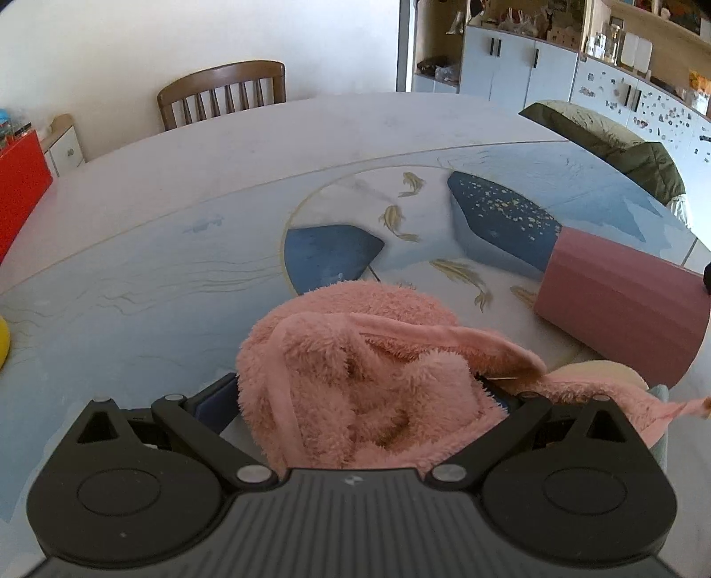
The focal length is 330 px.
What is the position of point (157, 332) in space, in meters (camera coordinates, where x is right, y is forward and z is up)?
(-0.119, 0.176, -0.022)

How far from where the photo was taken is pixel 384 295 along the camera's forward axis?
14.5 centimetres

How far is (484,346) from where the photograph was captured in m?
0.11

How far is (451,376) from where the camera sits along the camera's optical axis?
0.10 meters

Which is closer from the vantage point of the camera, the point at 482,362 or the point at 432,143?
the point at 482,362

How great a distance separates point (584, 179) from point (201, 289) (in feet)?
1.48

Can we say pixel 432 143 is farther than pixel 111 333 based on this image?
Yes

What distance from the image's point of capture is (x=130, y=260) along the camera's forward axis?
0.728 ft

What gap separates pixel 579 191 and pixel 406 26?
3.00 meters

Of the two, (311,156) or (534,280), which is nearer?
(534,280)

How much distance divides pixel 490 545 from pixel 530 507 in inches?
0.46

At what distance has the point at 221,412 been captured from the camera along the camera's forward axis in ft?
0.36

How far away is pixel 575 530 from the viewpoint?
0.04 metres

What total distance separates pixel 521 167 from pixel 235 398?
15.15 inches

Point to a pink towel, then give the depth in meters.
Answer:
(368, 377), 0.104 meters

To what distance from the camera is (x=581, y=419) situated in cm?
6.7

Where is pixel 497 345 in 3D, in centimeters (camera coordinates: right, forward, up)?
(5.1, 10.9, -1.7)

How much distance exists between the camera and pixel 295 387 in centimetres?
9.2
